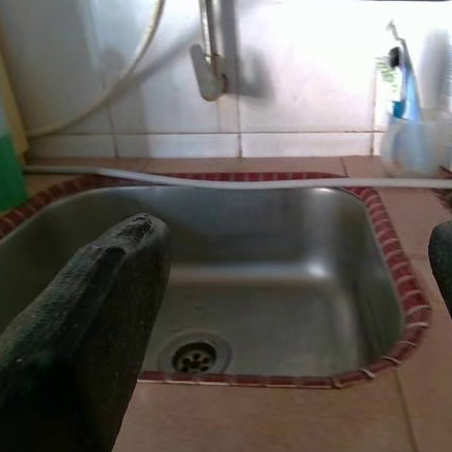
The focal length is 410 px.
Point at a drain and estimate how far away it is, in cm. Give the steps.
Pixel: (196, 357)
Opposite edges: (173, 357), (216, 357)
Span in the image = 216 - 173 = 43 px
Actual span ~ 5.0 cm
Distance = focal length * actual span / span in the image = 410 * 5.0 / 43 = 47.7 cm
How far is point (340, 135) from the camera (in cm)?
58.2
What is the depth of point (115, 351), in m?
0.069
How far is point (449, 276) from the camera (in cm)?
9.3
